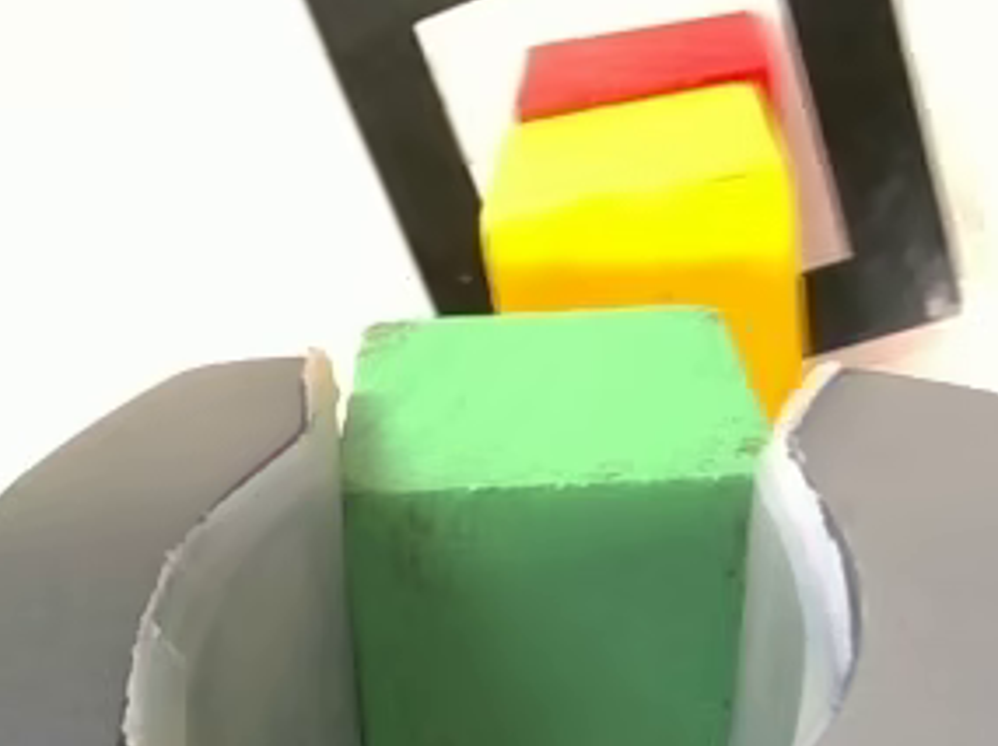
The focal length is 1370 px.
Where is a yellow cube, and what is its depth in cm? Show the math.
Pixel: (621, 204)
Edges: (492, 279), (795, 245)
Size in pixels = sqrt((795 - 492)^2 + (279 - 245)^2) = 305 px
Real size: about 4.0 cm
Distance from the camera = focal length * real size / size in pixels = 1370 * 4.0 / 305 = 18.0 cm
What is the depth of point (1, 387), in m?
0.31
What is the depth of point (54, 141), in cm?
27.4
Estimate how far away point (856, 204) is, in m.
0.26
